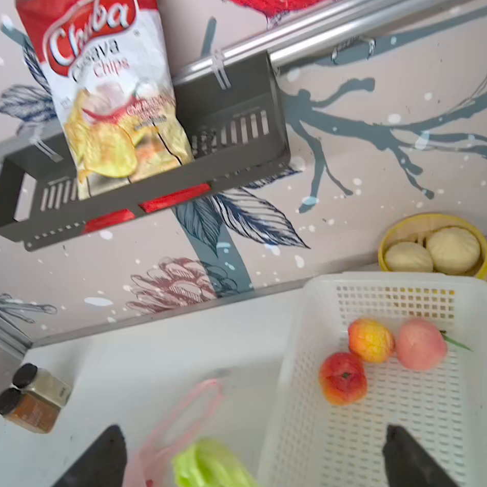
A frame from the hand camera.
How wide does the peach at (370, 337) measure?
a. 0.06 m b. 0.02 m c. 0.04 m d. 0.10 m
a
